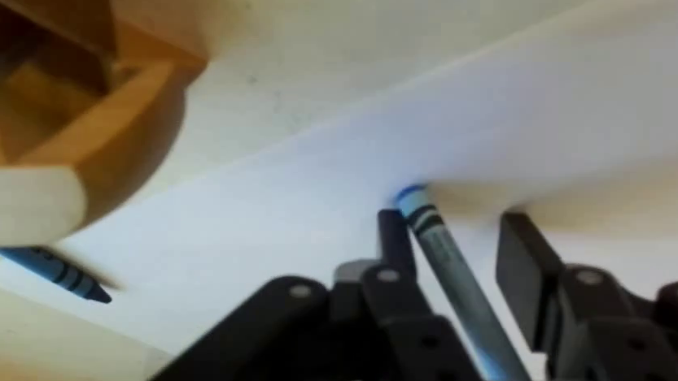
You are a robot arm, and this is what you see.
<question>Can you tell how far the crayon at <463, 292> is from the camera, in mm?</question>
<answer>About 149 millimeters</answer>
<question>How far away does pixel <330, 92> sit from the point where this was shot, in mm?</question>
<answer>About 130 millimeters</answer>
<question>Is pixel <42, 187> or pixel <247, 227> the nearer one?</question>
<answer>Pixel <42, 187></answer>
<question>When you look at this photo, can you tell me which of the two, pixel <202, 248> or pixel <98, 182>, is positioned farther away from the camera that took it?</question>
<answer>Pixel <202, 248></answer>
